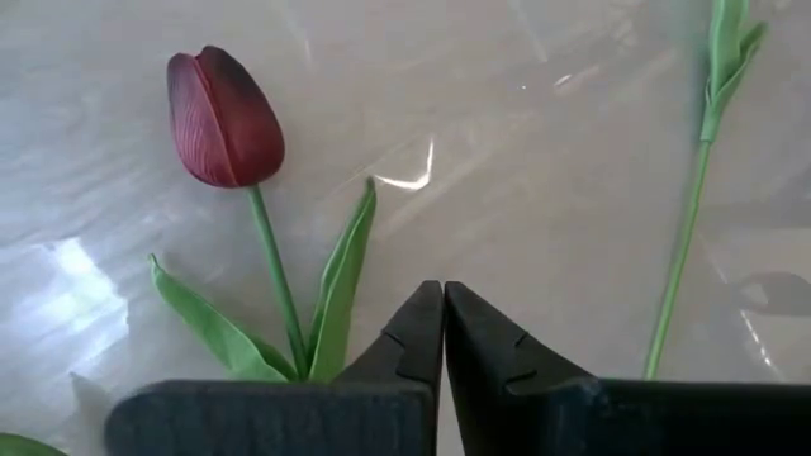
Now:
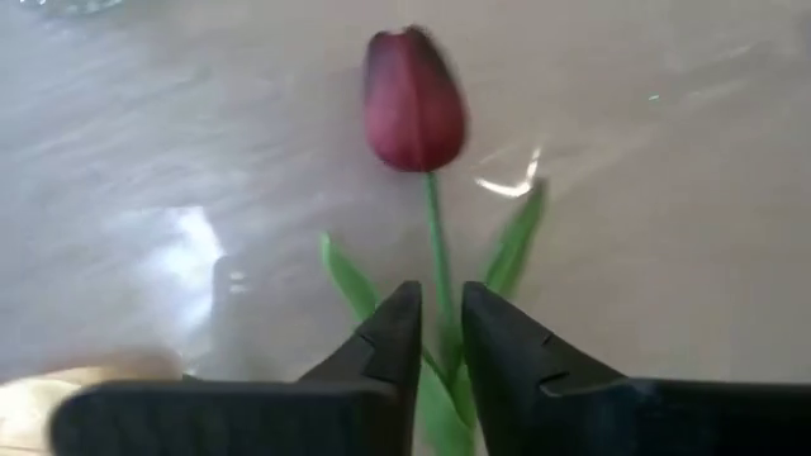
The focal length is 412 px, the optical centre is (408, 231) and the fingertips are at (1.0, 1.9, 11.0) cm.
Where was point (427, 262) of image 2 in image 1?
[265, 275]
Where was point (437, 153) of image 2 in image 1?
[253, 168]
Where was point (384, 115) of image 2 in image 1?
[191, 136]
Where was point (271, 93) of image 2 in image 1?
[79, 117]
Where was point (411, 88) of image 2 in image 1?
[212, 108]
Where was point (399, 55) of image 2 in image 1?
[198, 76]
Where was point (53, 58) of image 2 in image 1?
out of view
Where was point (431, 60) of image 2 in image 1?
[232, 78]
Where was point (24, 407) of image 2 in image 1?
out of view
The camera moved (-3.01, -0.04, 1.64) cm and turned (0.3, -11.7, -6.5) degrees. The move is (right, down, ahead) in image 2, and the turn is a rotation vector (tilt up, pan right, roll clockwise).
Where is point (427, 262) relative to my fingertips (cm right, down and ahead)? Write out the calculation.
Match in image 1: (265, 275)
Lens distortion: small
With the camera's turn undone = (265, 275) rotated by (-0.3, 11.7, 6.5) degrees = (350, 264)
Parallax in x = 350 − 427 = -77 px
Pixels from centre = 350 − 408 = -58 px
Depth = (focal length × move right − pixels from centre × move ahead) / parallax = (412 × (-3.01) − (-58) × 1.64) / (-77) = (-1240.12 − (-95.12)) / (-77) = -1145 / (-77) = 14.9 cm
Right of the camera = (x − centre x) × depth / focal length = (427 − 408) × 14.9 / 412 = 0.7 cm
Down from the camera = (y − centre y) × depth / focal length = (262 − 231) × 14.9 / 412 = 1.1 cm
Offset = (right, down, depth) − fingertips = (0.7, 1.1, 14.9) − (1.0, 1.9, 11.0) = (-0.3, -0.8, 3.9) cm
Would the fingertips close on that exact spot? no
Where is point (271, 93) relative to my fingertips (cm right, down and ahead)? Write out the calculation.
Match in image 1: (79, 117)
Lens distortion: small
With the camera's turn undone = (79, 117) rotated by (-0.3, 11.7, 6.5) degrees = (211, 105)
Parallax in x = 211 − 271 = -60 px
Pixels from centre = 211 − 408 = -197 px
Depth = (focal length × move right − pixels from centre × move ahead) / parallax = (412 × (-3.01) − (-197) × 1.64) / (-60) = (-1240.12 − (-323.08)) / (-60) = -917.04 / (-60) = 15.3 cm
Right of the camera = (x − centre x) × depth / focal length = (271 − 408) × 15.3 / 412 = -5.1 cm
Down from the camera = (y − centre y) × depth / focal length = (93 − 231) × 15.3 / 412 = -5.1 cm
Offset = (right, down, depth) − fingertips = (-5.1, -5.1, 15.3) − (1.0, 1.9, 11.0) = (-6.1, -7.0, 4.3) cm
Would the fingertips close on that exact spot? no
